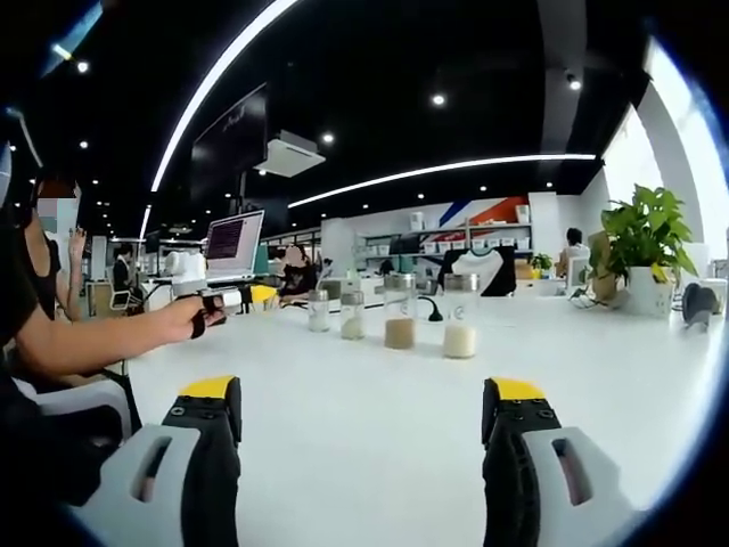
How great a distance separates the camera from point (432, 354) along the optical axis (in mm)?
336

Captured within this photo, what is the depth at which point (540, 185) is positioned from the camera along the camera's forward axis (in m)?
3.788

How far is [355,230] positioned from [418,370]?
5.726m

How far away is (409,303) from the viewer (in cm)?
37.7

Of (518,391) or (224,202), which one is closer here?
(518,391)

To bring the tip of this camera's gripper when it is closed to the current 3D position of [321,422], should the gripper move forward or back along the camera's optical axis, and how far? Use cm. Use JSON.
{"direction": "forward", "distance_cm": 4.7}

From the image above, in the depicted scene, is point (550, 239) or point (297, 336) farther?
point (550, 239)

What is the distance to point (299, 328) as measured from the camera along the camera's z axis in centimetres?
52.7

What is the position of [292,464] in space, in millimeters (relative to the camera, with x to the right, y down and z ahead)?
(-46, 126, 117)

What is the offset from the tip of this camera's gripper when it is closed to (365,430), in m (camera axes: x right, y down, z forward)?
(-0.009, 0.070, 0.036)

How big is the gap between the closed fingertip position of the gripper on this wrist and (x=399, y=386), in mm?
137

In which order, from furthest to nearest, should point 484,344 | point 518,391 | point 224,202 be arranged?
point 224,202 → point 484,344 → point 518,391

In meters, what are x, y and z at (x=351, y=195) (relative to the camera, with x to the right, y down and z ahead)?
(-0.255, -1.850, 5.518)

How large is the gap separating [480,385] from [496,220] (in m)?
5.228

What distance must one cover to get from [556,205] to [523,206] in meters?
0.792

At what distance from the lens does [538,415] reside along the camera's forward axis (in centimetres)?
6.2

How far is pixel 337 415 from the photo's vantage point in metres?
0.186

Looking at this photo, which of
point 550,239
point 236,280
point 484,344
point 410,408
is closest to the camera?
point 410,408

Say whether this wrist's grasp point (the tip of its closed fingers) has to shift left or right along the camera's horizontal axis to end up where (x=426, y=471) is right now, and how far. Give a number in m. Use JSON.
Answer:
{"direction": "right", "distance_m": 0.029}

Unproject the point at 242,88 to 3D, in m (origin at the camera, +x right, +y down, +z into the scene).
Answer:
(-1.388, -2.143, 1.910)

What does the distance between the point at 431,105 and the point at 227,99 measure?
256.3cm

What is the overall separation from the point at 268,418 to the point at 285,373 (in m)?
0.107

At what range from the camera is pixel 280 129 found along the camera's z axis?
278.4 centimetres

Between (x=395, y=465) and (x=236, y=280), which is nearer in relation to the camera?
(x=395, y=465)

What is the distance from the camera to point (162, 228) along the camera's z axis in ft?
15.196

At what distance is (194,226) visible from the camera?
4890mm

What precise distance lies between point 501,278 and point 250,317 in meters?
1.073
